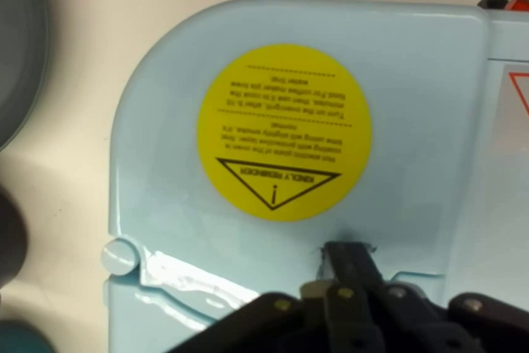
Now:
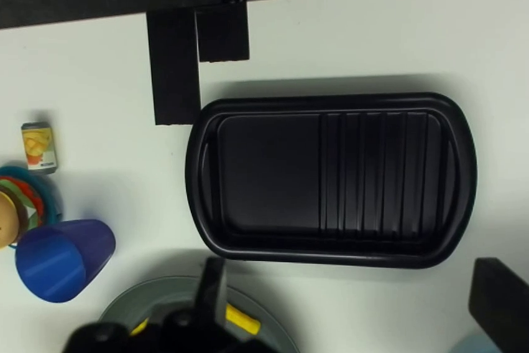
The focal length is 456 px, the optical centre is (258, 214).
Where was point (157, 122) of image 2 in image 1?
out of view
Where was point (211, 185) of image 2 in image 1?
out of view
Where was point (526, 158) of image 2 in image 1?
out of view
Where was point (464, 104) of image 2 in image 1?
out of view
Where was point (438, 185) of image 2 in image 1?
out of view
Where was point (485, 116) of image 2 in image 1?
out of view
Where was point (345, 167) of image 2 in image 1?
out of view
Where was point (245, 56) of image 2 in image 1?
out of view
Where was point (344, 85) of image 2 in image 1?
out of view
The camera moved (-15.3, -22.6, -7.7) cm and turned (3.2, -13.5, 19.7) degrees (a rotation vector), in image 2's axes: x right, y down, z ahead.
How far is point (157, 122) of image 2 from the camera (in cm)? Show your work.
Same point in image 1: out of view, so can't triangulate
Depth ≈ 46.7 cm
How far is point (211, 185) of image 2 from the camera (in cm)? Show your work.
Same point in image 1: out of view, so can't triangulate
Depth ≈ 45.5 cm
